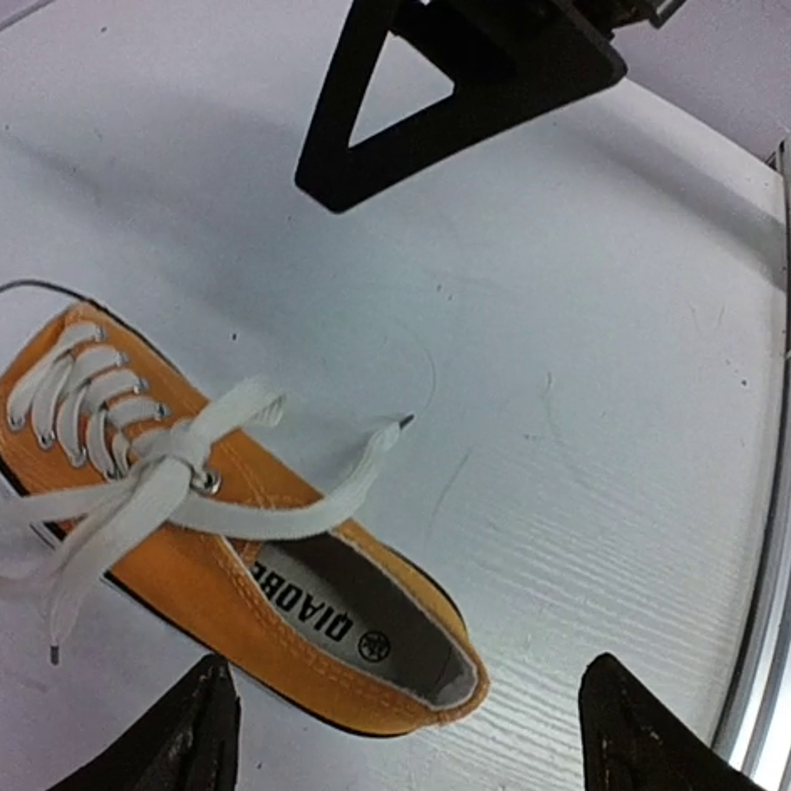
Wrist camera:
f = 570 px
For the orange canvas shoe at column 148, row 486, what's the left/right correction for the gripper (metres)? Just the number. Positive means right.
-0.073
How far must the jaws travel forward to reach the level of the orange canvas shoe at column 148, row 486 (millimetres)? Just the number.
55
